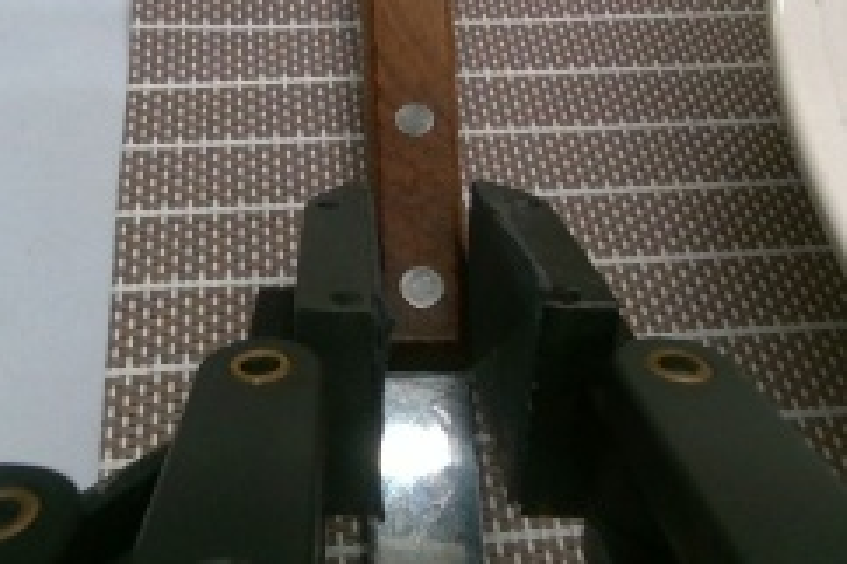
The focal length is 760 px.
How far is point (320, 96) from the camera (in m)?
0.131
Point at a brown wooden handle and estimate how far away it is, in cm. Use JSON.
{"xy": [411, 120], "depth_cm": 10.3}
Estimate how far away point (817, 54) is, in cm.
9.3
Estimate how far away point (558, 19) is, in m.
0.142
